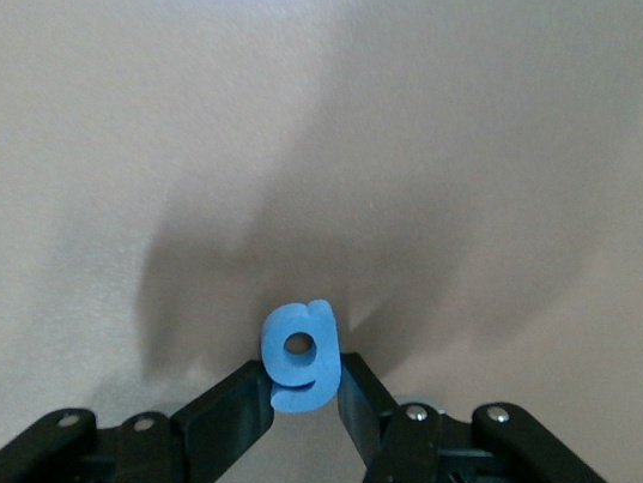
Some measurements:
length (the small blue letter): 3cm
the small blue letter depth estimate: 14cm
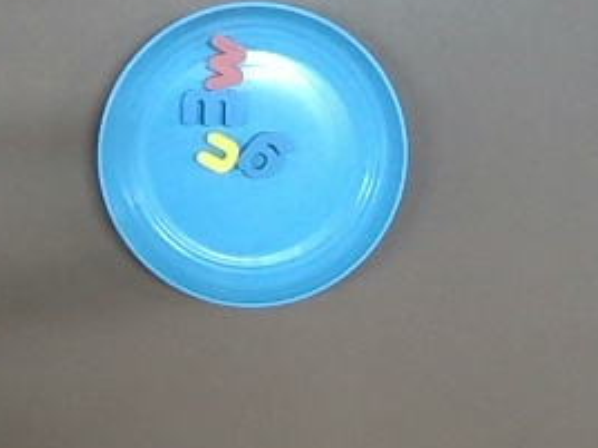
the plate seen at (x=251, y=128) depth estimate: 57cm
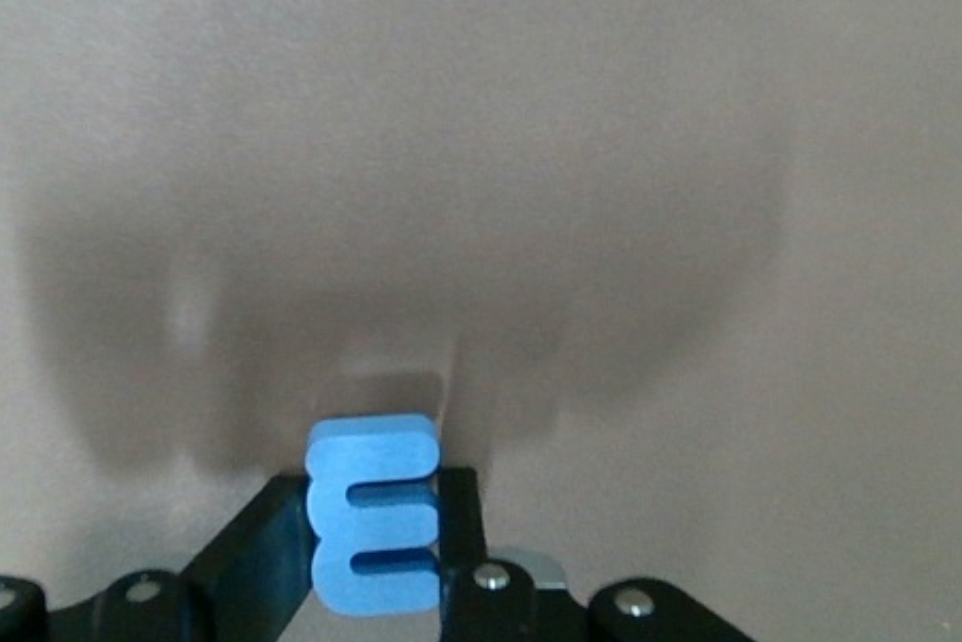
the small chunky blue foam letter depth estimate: 14cm
